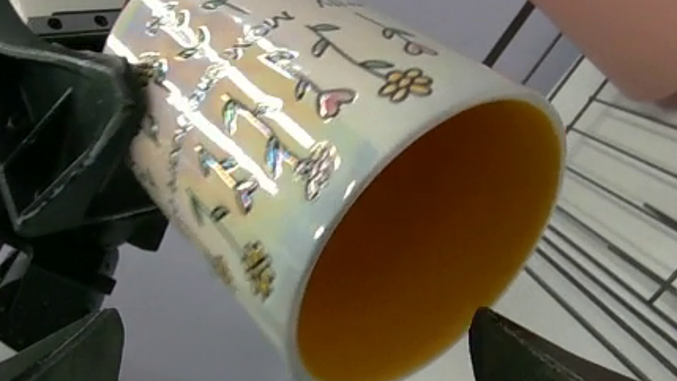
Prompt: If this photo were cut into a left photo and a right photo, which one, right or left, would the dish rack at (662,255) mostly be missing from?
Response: Left.

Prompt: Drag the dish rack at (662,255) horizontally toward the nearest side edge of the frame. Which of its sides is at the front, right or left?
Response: Right.

